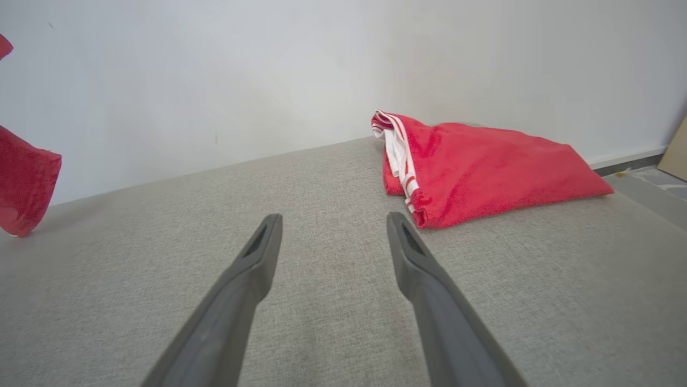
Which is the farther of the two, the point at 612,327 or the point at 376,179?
the point at 376,179

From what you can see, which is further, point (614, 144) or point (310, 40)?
point (614, 144)

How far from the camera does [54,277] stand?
0.222 metres

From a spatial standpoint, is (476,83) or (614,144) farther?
(614,144)

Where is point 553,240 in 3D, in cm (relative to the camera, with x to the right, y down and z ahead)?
(16.0, 2.0, 19.7)

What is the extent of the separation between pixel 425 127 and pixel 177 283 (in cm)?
28.9

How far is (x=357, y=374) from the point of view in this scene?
14.1 centimetres

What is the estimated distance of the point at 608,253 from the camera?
18.0 cm

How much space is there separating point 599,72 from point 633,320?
2.347 ft

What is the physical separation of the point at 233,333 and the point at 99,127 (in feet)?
2.066

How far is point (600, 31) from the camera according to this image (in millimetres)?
523

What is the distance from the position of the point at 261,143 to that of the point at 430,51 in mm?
380

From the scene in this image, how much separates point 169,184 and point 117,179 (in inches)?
11.74

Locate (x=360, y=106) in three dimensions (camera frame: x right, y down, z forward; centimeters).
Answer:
(3.4, -21.9, 53.9)

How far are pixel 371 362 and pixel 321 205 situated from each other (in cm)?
15.3

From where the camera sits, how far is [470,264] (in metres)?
0.188

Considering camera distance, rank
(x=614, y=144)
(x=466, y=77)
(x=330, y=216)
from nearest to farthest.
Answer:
(x=330, y=216), (x=466, y=77), (x=614, y=144)

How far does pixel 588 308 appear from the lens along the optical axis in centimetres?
15.2

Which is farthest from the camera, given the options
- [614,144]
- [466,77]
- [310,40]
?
[614,144]

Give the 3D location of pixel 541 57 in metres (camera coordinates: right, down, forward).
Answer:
(0.416, -0.329, 0.538)

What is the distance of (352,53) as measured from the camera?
0.485 metres

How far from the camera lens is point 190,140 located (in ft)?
1.710

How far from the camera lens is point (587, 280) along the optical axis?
0.166 meters
